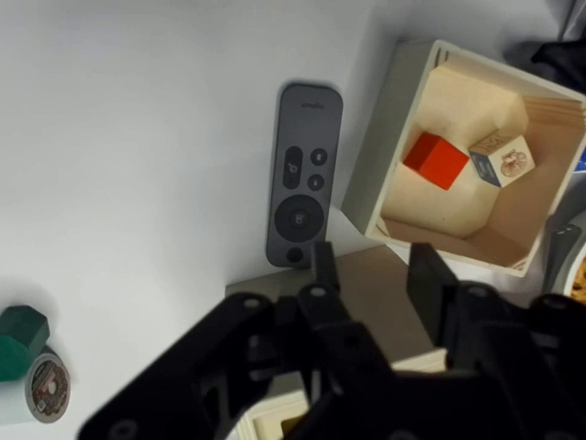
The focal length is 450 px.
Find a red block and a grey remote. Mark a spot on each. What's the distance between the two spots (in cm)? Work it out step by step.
Red block: at (437, 161), depth ≈ 32.7 cm
Grey remote: at (306, 128), depth ≈ 33.1 cm
Difference in the image plane ≈ 9.9 cm
Depth difference = 33.1 − 32.7 = 0.4 cm
Total distance = √(difference in the image plane² + depth difference²) = √(9.9² + 0.4²) = 9.9 cm
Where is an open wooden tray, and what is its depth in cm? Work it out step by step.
Location: (371, 177)
Opposite edges: (368, 124), (561, 198)
Span in the image = √((561 − 368)² + (198 − 124)²) = 207 px
True span ≈ 14.6 cm
Distance = focal length × true span ÷ span in the image = 450 × 14.6 ÷ 207 = 31.7 cm
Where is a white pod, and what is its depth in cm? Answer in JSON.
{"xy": [22, 391], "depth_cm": 31.0}
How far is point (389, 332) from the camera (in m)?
0.263
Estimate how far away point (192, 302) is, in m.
0.361
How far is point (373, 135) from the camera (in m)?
0.332
